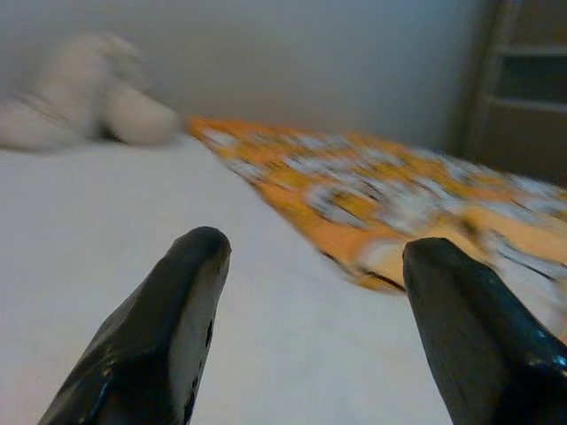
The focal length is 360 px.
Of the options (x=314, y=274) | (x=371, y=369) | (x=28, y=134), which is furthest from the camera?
(x=28, y=134)

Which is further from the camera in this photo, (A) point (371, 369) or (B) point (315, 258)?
(B) point (315, 258)

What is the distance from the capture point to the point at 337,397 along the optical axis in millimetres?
298

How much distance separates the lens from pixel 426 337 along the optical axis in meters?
0.09

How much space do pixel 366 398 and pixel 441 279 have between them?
259mm

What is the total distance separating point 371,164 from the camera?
40.06 inches

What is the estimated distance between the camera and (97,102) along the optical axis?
94.9 cm

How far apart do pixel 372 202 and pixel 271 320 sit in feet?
1.33

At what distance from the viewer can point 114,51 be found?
942 millimetres

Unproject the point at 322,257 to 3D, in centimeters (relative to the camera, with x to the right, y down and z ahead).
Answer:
(4.9, 6.0, 50.7)

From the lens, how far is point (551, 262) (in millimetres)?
449

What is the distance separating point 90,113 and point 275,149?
1.642 feet

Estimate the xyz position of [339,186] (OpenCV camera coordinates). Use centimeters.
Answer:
(11.6, -6.2, 79.3)

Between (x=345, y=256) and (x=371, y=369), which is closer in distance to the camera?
(x=371, y=369)

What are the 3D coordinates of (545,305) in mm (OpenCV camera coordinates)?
(284, 99, 395)

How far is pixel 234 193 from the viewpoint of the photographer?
716mm

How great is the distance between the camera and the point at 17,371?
0.28 meters

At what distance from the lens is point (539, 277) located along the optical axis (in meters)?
0.43

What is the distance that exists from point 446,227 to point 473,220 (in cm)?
3.8

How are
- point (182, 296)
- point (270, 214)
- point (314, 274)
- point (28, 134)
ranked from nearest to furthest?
1. point (182, 296)
2. point (314, 274)
3. point (270, 214)
4. point (28, 134)

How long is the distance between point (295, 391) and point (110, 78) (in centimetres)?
95.5

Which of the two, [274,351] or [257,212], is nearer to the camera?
[274,351]

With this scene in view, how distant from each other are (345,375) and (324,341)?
4.3 cm
